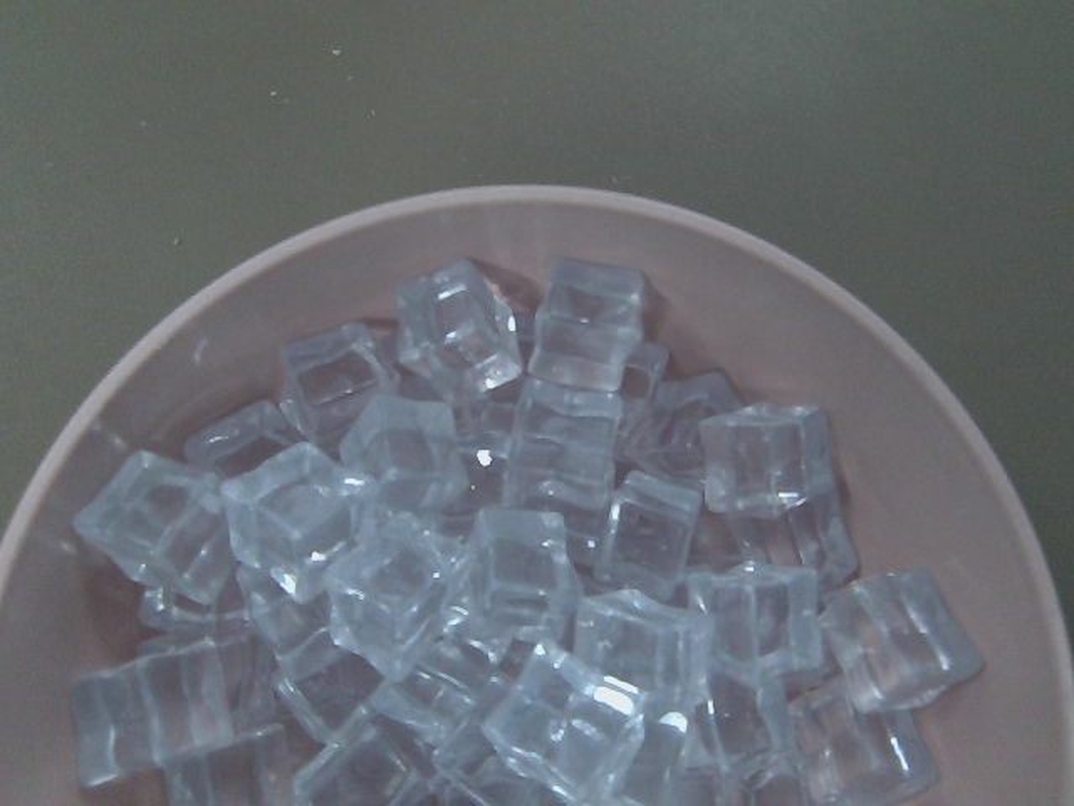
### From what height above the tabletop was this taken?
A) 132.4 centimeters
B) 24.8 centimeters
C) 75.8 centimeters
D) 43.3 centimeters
B)

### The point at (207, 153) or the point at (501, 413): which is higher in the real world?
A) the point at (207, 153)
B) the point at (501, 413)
B)

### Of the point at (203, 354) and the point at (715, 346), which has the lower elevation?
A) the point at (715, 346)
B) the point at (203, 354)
A)

